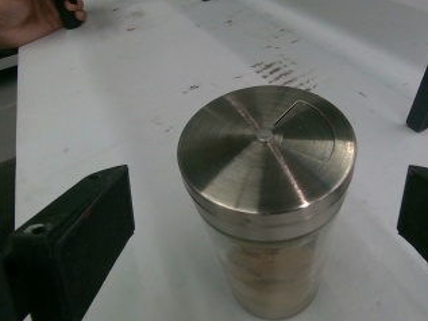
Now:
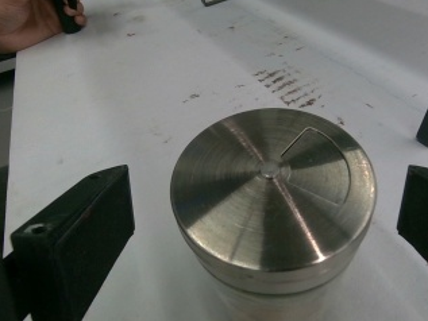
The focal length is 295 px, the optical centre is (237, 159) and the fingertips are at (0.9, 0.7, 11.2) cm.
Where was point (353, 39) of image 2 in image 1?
[347, 32]
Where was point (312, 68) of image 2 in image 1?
[308, 59]
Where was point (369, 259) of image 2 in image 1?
[358, 234]
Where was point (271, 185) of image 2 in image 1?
[265, 147]
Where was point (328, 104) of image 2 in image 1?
[323, 93]
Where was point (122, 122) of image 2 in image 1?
[124, 112]
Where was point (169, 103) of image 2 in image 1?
[169, 94]
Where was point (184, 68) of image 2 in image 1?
[183, 60]
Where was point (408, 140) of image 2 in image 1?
[398, 126]
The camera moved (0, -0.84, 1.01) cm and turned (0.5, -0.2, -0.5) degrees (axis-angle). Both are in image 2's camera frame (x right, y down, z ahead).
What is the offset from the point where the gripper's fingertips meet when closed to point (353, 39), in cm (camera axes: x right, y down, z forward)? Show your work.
Same point in image 1: (347, 32)
Lens distortion: small
Corrected for the turn = (347, 32) rotated by (-0.5, 0.2, 0.5) degrees = (349, 36)
Parallax in x = 349 − 353 = -4 px, too small to triangulate
Estimated depth ≈ 30.8 cm
Right of the camera ≈ 12.2 cm
Down from the camera ≈ -12.7 cm
From the fingertips = (right, down, depth) − fingertips = (12.2, -12.7, 30.8) − (0.9, 0.7, 11.2) = (11.3, -13.4, 19.6) cm
Is that point where the fingertips would close? no
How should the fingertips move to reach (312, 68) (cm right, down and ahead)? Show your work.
Same point in image 1: (308, 59)
Lens distortion: small
Corrected for the turn = (308, 59) rotated by (-0.5, 0.2, 0.5) degrees = (310, 62)
Parallax in y = 62 − 68 = -6 px, too small to triangulate
Estimated depth ≈ 28.0 cm
Right of the camera ≈ 7.2 cm
Down from the camera ≈ -8.8 cm
From the fingertips = (right, down, depth) − fingertips = (7.2, -8.8, 28.0) − (0.9, 0.7, 11.2) = (6.3, -9.5, 16.8) cm
Is that point where the fingertips would close? no
